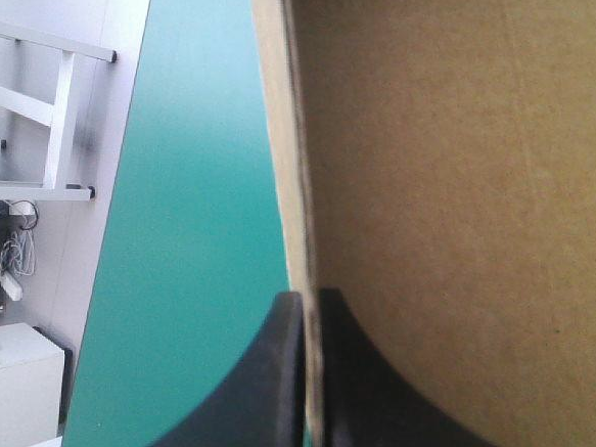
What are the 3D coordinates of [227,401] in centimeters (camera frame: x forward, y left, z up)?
(7.6, 1.0, -2.6)

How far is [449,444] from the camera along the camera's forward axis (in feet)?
0.20

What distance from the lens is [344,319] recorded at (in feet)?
0.33

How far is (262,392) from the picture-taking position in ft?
0.25

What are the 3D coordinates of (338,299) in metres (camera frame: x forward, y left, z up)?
(0.111, -0.009, -0.016)

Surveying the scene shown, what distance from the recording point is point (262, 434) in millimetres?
66

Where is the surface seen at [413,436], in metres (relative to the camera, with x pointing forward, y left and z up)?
(0.064, -0.014, -0.026)

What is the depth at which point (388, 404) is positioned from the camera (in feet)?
0.24

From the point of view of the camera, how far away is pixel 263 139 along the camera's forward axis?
357 mm

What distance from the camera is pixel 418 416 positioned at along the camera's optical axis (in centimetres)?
7.0

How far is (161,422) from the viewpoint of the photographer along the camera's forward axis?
441mm

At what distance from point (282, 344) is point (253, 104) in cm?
29.1

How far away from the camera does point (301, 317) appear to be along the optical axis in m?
0.10
